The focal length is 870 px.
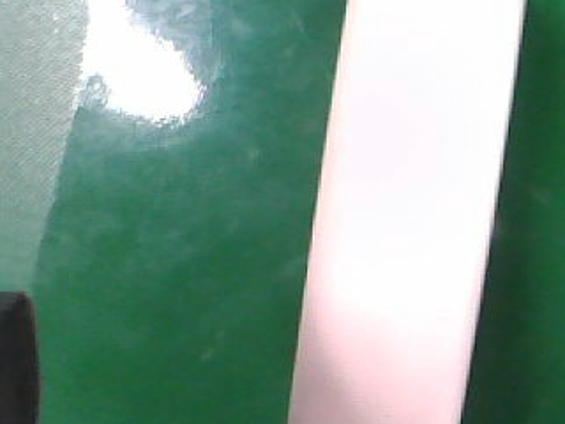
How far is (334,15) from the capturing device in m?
0.239

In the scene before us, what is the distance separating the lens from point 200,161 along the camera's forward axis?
250 mm

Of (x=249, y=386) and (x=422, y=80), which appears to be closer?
(x=422, y=80)

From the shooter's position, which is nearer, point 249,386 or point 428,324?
point 428,324

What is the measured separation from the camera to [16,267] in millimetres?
260

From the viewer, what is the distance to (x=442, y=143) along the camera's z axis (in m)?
0.185

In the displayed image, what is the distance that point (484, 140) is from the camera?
18.7cm

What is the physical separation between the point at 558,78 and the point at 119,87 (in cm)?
12.3

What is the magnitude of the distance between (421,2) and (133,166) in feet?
0.345

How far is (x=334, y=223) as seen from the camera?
0.192m

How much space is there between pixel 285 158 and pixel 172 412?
8.0cm

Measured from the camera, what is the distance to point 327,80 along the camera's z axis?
9.50 inches

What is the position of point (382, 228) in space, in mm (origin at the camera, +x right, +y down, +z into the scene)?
(22, 4, 189)

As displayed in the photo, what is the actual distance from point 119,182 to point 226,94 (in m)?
0.040

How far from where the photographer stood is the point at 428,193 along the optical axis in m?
0.186

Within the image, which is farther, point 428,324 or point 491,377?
point 491,377

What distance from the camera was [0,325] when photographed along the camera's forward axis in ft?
0.349

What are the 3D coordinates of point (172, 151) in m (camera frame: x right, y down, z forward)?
(-0.031, -0.017, 0.250)

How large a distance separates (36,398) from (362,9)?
0.355 feet

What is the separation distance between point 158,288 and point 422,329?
92mm

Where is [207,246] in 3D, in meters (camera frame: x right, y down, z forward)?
(-0.021, 0.010, 0.253)
